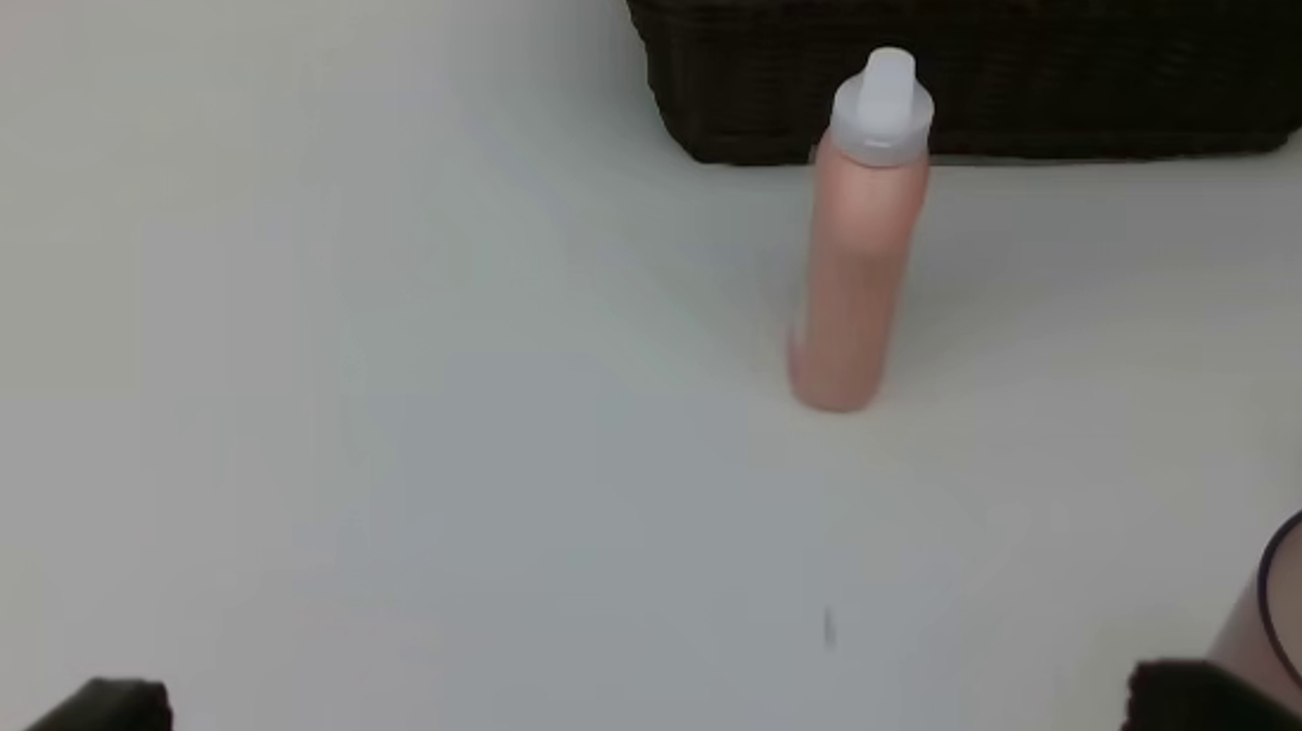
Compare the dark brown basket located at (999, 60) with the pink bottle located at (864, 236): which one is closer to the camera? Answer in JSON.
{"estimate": "pink bottle"}
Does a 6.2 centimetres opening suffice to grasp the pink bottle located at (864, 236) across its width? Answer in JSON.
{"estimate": true}
